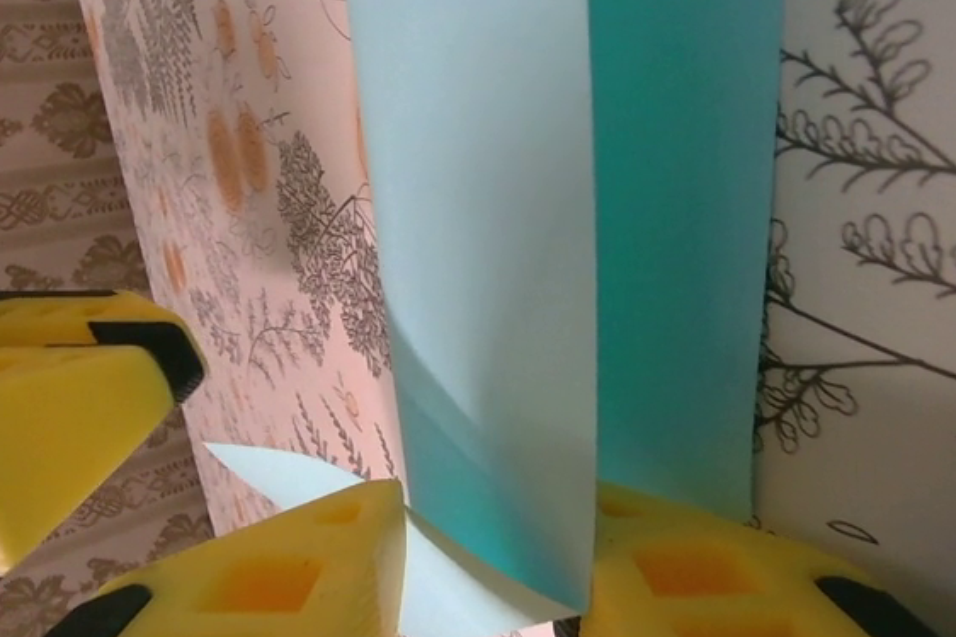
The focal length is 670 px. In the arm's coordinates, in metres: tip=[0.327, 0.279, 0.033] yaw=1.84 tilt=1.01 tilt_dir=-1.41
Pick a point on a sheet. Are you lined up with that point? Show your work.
Sheet: pixel (483, 101)
Spot straight below the gripper: (479, 506)
Gap right in the image ≈ 0.011 m
Gap up in the image ≈ 0.057 m
Image right, in the arm's axes = (cos(yaw), sin(yaw)) = (cos(1.84), sin(1.84)) = (-0.266, 0.964)
Image up, in the arm's axes = (-sin(yaw), cos(yaw)) = (-0.964, -0.266)
Move = gap right × image right + gap up × image up = 0.011 × (-0.266, 0.964) + 0.057 × (-0.964, -0.266) = (-0.058, -0.005) m
New position = tip + move = (0.327, 0.279) + (-0.058, -0.005) = (0.269, 0.274) m
Length of the move = √((-0.058)² + (-0.005)²) = 0.058 m
Lined up (within 0.02 m)? 0.058 ≥ 0.02, so no
